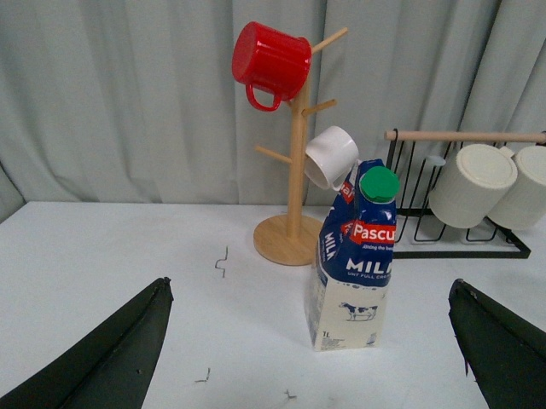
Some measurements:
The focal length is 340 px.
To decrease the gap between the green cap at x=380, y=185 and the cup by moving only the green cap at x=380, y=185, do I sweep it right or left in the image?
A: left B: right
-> A
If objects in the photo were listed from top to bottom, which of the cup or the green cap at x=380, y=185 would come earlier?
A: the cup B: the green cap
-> A
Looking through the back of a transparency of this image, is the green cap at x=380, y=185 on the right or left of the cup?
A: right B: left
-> B
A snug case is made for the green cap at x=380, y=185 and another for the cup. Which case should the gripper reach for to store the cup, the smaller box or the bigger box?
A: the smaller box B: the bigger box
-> B
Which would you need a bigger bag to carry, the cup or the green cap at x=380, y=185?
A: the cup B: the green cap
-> A
